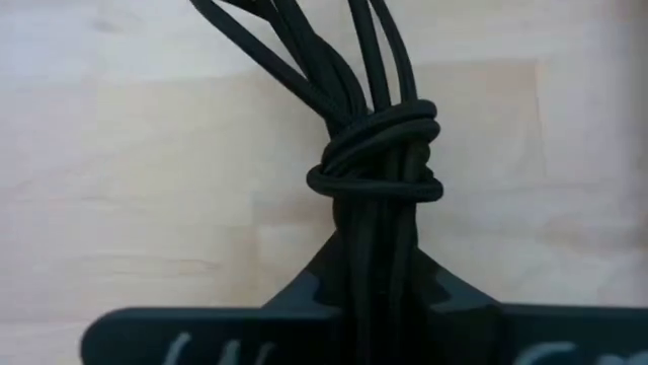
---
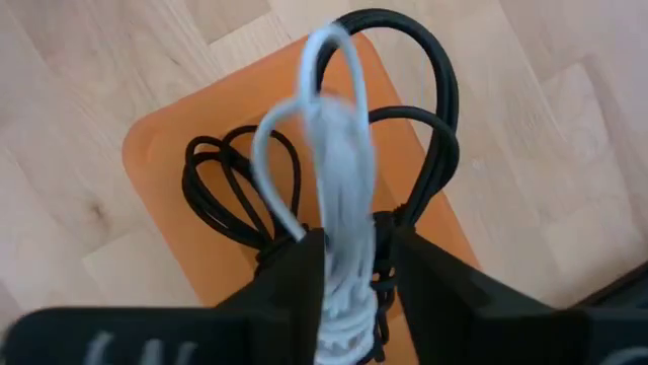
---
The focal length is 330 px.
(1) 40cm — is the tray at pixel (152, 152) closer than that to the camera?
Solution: Yes
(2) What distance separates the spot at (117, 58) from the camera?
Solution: 19.6cm
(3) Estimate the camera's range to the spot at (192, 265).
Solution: 20.6cm
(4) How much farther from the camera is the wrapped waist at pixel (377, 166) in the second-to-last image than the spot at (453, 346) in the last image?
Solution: 2.6cm
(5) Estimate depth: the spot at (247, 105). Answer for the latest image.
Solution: 20.4cm
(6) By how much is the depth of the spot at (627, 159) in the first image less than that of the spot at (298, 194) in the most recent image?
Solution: 9.4cm
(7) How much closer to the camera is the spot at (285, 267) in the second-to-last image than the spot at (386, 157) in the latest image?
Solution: 9.9cm
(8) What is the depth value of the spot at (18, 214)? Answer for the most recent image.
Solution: 19.5cm
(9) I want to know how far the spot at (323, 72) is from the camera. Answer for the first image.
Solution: 9.7cm
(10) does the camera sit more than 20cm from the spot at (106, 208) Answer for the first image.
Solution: No
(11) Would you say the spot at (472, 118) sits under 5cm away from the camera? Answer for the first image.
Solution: No
